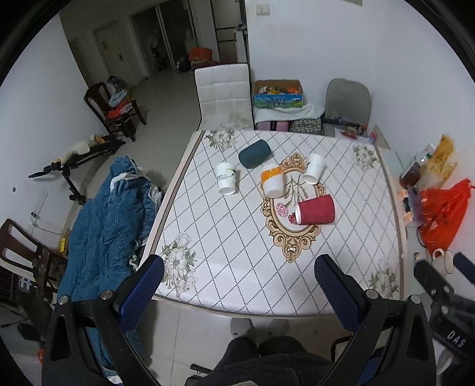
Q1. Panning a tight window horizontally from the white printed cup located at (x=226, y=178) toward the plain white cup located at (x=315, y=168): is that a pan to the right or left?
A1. right

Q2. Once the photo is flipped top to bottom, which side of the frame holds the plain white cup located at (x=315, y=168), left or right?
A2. right

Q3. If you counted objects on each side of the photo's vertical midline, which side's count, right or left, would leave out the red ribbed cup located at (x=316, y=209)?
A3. left

